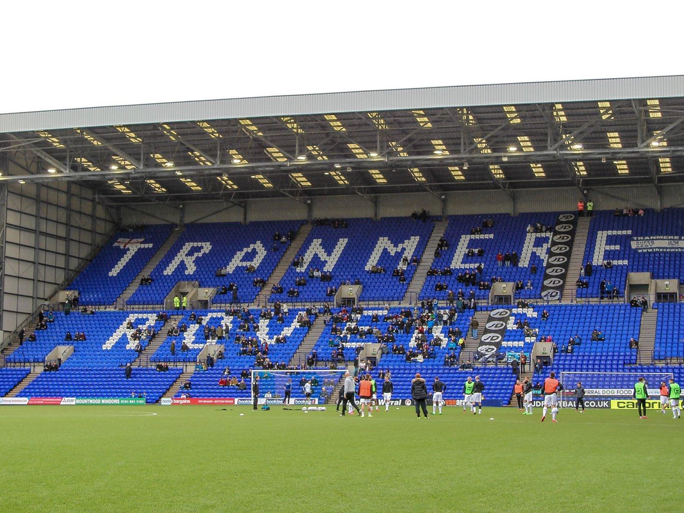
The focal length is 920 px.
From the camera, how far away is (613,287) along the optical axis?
180ft

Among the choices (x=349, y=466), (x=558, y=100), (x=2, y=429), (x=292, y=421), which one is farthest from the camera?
(x=558, y=100)

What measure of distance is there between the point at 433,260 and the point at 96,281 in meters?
24.3

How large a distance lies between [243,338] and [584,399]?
21849mm

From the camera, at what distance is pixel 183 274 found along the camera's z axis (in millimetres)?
65153

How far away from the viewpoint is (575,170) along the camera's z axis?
193 feet

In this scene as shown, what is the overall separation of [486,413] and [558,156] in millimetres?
16843

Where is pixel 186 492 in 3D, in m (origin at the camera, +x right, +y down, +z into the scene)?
(-1.81, 2.74, 10.67)

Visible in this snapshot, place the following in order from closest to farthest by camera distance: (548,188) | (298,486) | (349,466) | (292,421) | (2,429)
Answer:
(298,486), (349,466), (2,429), (292,421), (548,188)

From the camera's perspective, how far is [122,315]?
61668mm

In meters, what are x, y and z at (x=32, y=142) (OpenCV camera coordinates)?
(-17.92, -6.62, 53.33)

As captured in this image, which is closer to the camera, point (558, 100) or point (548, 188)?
point (558, 100)

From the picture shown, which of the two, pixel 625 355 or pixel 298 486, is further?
pixel 625 355

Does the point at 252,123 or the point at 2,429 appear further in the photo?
the point at 252,123

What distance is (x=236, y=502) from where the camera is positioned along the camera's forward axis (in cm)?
993

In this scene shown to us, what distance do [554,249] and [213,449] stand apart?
151 feet

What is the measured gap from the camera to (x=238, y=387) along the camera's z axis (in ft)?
165

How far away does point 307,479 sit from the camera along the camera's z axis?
1197cm

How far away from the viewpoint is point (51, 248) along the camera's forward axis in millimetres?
64335

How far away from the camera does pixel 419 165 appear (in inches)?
2025

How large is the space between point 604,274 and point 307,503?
4934cm

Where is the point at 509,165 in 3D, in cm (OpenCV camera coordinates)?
(1076, -586, 5880)

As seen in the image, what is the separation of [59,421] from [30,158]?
34902 mm
